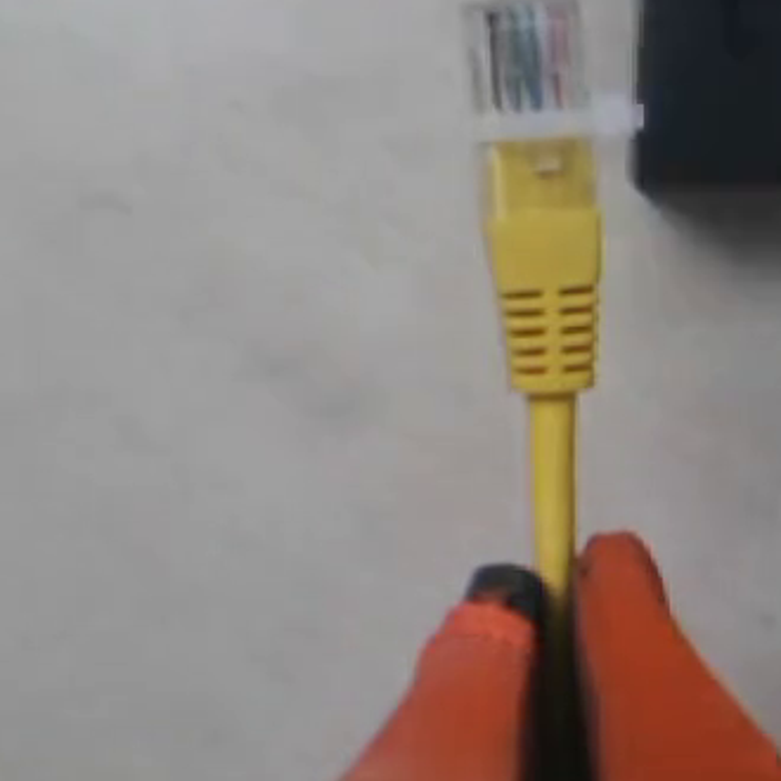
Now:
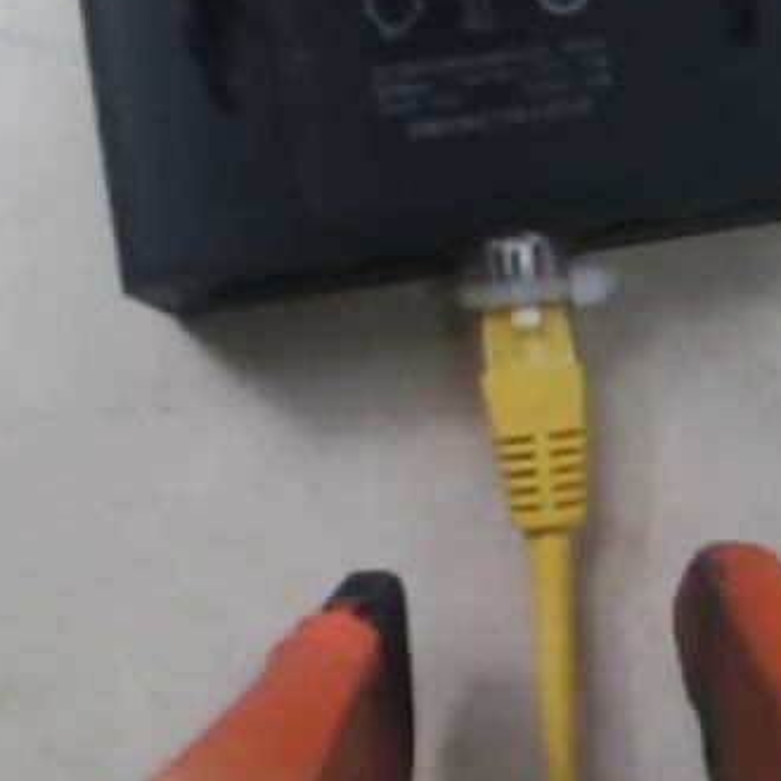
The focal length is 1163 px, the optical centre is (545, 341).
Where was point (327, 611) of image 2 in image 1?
on the gripper
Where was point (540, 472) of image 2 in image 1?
moved
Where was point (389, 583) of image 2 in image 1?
on the gripper
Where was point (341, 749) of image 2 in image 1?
on the gripper
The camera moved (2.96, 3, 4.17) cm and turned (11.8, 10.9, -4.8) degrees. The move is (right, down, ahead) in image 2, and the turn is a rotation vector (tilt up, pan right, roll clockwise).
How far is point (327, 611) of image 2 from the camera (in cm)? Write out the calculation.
Same point in image 1: it moves with the camera, so can't triangulate
Depth ≈ 10.6 cm
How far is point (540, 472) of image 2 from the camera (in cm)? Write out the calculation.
Same point in image 1: it moved, so can't triangulate
Depth ≈ 13.1 cm
